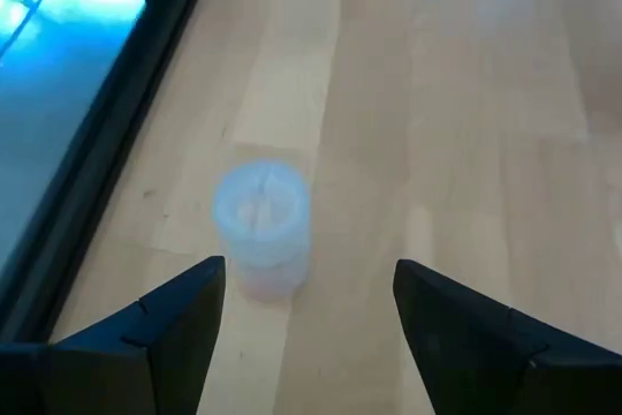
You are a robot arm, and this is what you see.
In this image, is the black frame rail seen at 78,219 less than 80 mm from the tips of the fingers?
No

